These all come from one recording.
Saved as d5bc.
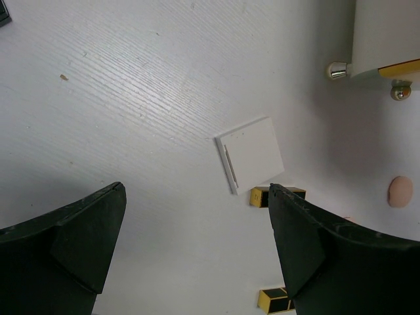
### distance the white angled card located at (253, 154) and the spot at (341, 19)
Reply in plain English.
Just about 239 millimetres.

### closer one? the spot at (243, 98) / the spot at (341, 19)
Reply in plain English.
The spot at (243, 98), I think.

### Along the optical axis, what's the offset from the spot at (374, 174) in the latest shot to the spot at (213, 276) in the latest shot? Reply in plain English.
Looks like -107 millimetres.

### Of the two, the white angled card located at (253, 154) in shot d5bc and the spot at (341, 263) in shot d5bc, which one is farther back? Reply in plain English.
The white angled card located at (253, 154) in shot d5bc, it's more distant.

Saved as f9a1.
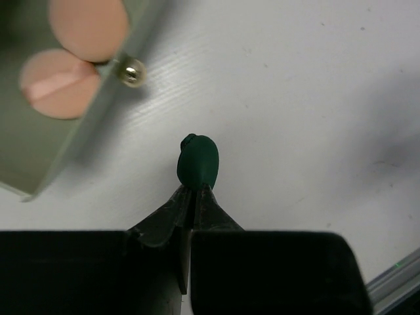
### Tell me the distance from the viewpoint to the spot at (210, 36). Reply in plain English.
About 261 millimetres from the camera.

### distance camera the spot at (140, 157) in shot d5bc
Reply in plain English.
I'd say 273 millimetres.

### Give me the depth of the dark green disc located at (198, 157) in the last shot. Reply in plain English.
Depth: 136 millimetres.

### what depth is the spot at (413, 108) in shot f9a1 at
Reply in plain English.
The depth is 320 millimetres.

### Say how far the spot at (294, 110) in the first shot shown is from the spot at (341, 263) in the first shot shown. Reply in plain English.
About 306 millimetres apart.

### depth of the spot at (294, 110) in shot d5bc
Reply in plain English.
Depth: 348 millimetres.

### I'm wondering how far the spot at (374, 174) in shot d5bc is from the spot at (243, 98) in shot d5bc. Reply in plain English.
290 millimetres or so.

